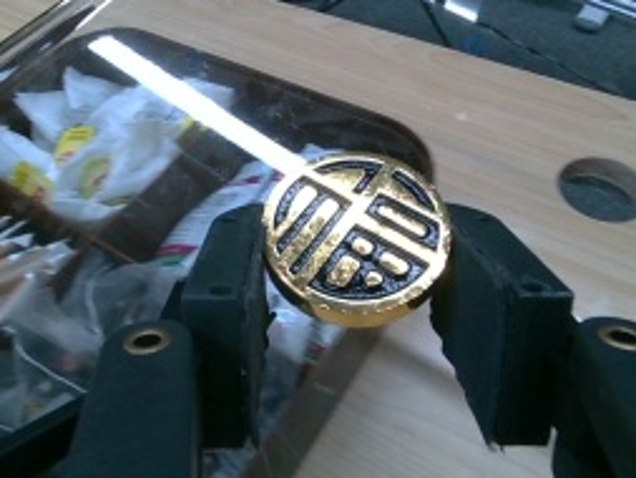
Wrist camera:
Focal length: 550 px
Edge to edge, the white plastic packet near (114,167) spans 2 inches.
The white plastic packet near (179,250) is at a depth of 10 inches.
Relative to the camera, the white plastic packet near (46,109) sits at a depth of 13 inches.
